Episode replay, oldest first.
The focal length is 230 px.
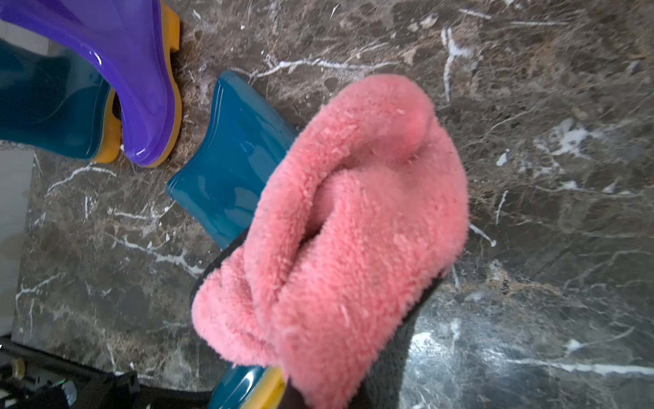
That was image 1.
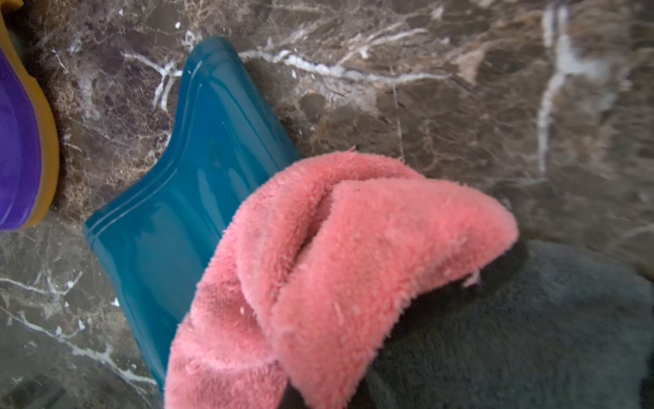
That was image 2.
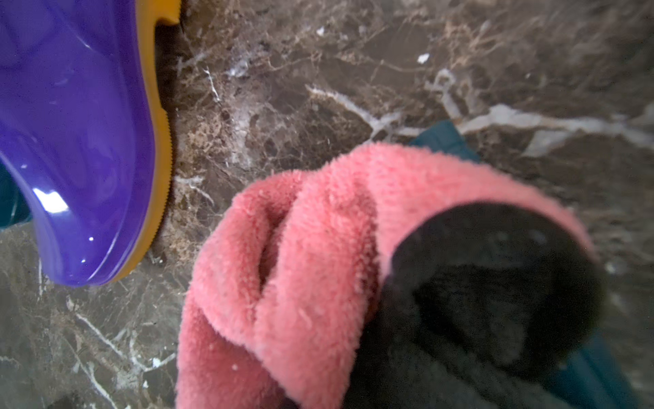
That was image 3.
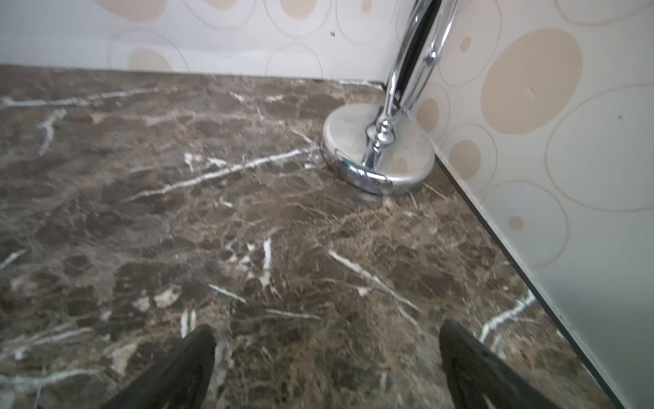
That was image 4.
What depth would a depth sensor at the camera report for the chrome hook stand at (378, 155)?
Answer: 263 millimeters
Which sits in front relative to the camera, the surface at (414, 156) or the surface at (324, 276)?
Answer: the surface at (324, 276)
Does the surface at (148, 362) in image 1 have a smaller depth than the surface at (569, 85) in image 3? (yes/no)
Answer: no
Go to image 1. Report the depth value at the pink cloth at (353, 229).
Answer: 74 millimeters
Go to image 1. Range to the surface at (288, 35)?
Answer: 290 millimeters
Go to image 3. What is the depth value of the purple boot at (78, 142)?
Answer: 119 millimeters
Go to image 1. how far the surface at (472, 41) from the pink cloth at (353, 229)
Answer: 242 millimeters
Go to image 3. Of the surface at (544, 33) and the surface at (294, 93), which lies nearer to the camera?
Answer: the surface at (544, 33)
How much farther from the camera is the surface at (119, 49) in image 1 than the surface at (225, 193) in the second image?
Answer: 143 millimeters
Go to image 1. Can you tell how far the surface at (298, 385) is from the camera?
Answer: 64 millimeters
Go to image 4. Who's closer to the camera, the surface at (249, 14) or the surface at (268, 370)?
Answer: the surface at (268, 370)
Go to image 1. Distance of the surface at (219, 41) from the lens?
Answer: 333 millimeters
